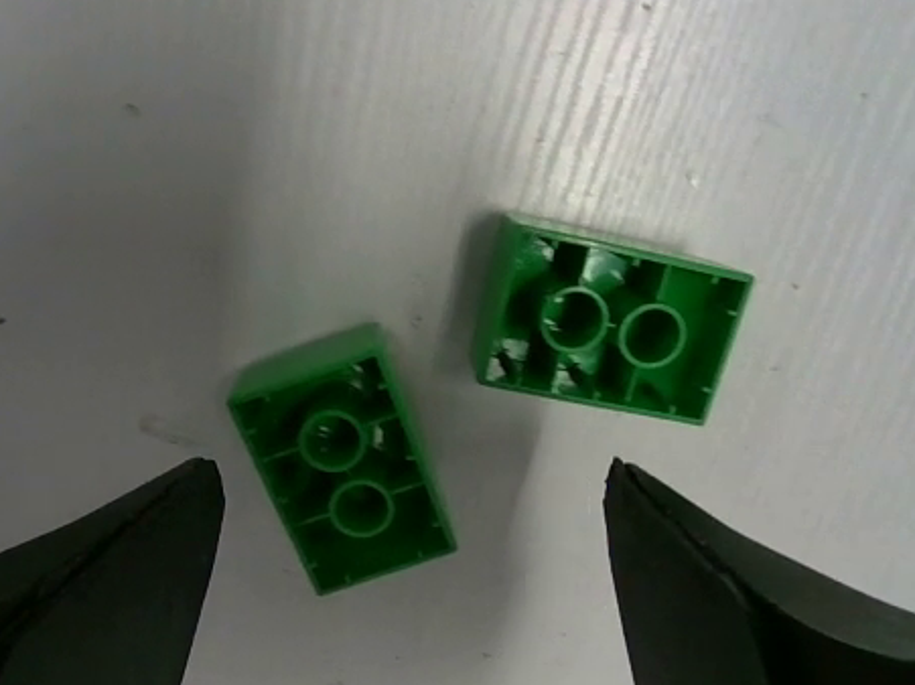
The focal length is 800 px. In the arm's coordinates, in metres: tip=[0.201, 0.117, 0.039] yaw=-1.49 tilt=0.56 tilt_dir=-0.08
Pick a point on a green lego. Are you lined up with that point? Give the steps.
Green lego: at (319, 410)
Where the gripper would land: (406, 447)
Gap right in the image: about -0.017 m
Gap up in the image: about 0.010 m
Image right, in the arm's axes = (cos(yaw), sin(yaw)) = (cos(-1.49), sin(-1.49)) = (0.081, -0.997)
Image up, in the arm's axes = (-sin(yaw), cos(yaw)) = (0.997, 0.081)
Move = gap right * image right + gap up * image up = -0.017 * (0.081, -0.997) + 0.010 * (0.997, 0.081) = (0.009, 0.018) m
Goal = tip + move = (0.201, 0.117) + (0.009, 0.018) = (0.210, 0.135) m
Distance to move = sqrt(0.009^2 + 0.018^2) = 0.02012 m
Lined up (within 0.02 m)? 0.02012 >= 0.02, so no
